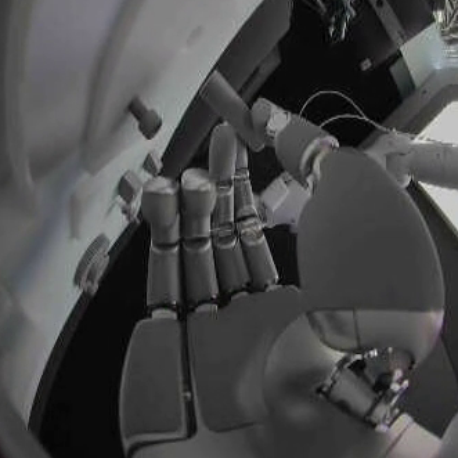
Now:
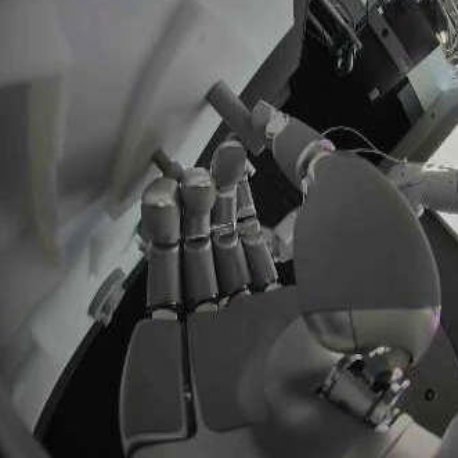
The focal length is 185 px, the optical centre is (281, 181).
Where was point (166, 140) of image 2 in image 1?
[143, 87]
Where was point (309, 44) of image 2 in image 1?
[299, 7]
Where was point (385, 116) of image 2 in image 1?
[375, 88]
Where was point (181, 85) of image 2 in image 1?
[160, 29]
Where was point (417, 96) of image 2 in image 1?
[409, 71]
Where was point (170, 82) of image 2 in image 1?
[148, 24]
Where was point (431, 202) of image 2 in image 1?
[416, 174]
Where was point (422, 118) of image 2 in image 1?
[413, 94]
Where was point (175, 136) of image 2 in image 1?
[152, 82]
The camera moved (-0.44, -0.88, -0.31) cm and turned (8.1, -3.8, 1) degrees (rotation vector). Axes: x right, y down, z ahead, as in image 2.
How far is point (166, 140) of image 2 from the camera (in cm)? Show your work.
Same point in image 1: (143, 87)
Lens distortion: too large to triangulate
Estimated depth ≈ 10.4 cm
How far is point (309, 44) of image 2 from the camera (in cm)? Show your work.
Same point in image 1: (299, 7)
Lens distortion: too large to triangulate
Estimated depth ≈ 249.5 cm
